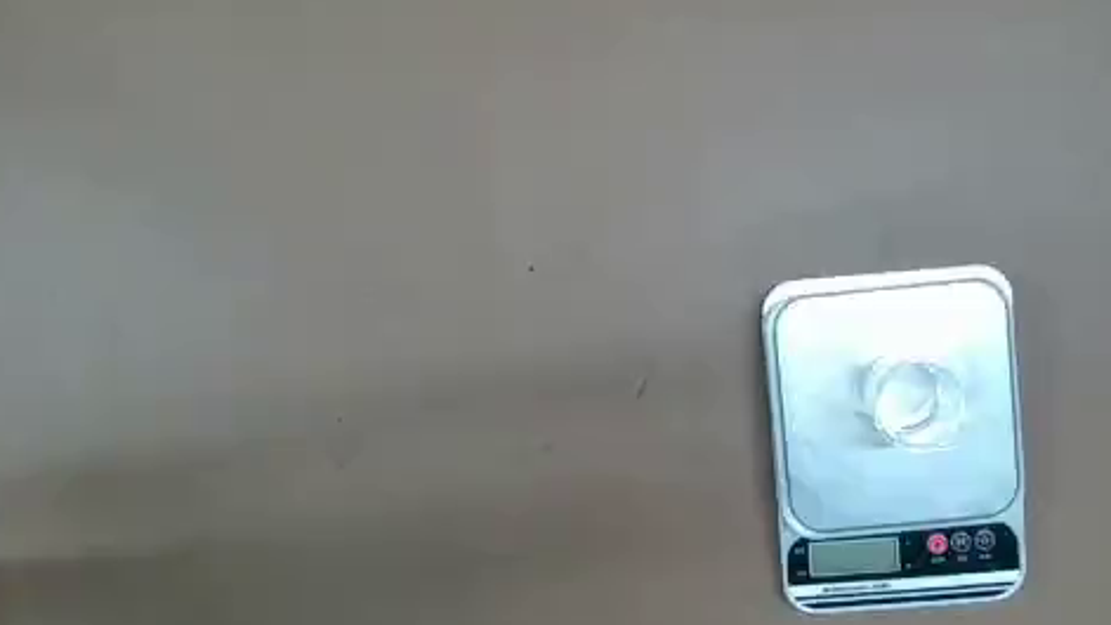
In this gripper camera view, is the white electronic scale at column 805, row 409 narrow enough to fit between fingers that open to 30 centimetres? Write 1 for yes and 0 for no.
1
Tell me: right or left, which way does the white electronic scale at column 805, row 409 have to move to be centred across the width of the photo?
left
